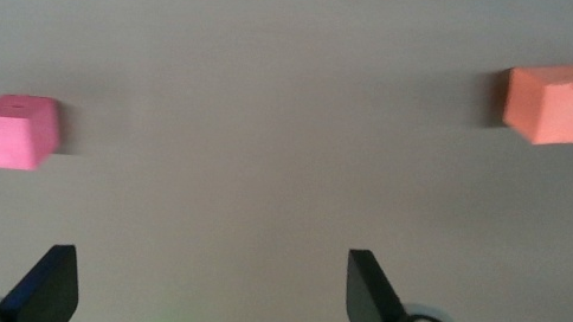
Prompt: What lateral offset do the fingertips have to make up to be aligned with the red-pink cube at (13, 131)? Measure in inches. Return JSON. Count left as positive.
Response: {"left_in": 8.6}

